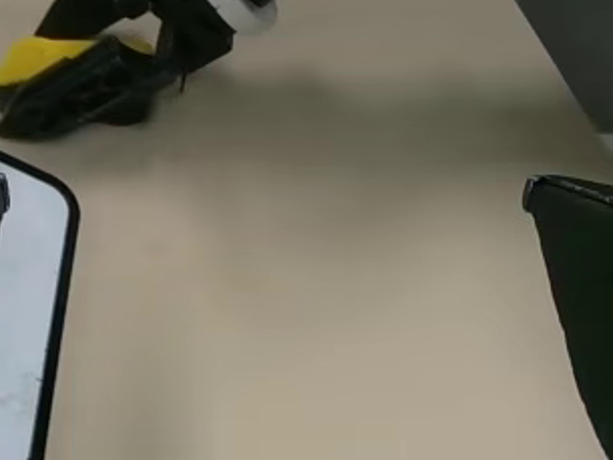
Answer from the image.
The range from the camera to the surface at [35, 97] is 13 inches.
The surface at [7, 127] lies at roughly 13 inches from the camera.
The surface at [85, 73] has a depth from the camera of 13 inches.
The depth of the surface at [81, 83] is 13 inches.
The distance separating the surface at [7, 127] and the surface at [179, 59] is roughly 3 inches.
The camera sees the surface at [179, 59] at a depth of 13 inches.
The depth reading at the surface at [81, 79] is 13 inches.
